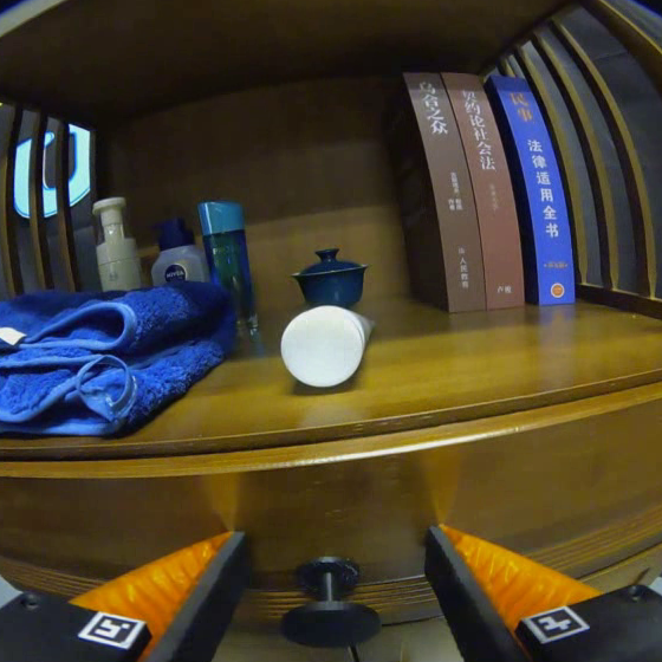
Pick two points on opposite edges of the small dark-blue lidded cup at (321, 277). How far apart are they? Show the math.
Physical span ≈ 6.4 cm
Edge pixels: (293, 276), (363, 279)
Span in the image = √((363 - 293)² + (279 - 276)²) = 70 px
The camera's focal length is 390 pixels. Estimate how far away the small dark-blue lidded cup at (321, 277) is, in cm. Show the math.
Depth = focal length × physical span / span in the image = 390 × 6.4 / 70 = 35.7 cm
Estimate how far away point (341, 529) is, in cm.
12.8
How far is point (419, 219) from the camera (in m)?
0.34
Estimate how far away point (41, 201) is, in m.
0.28
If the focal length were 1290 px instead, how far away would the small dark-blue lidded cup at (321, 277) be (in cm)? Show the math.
Depth = focal length × physical span / span in the image = 1290 × 6.4 / 70 = 117.9 cm
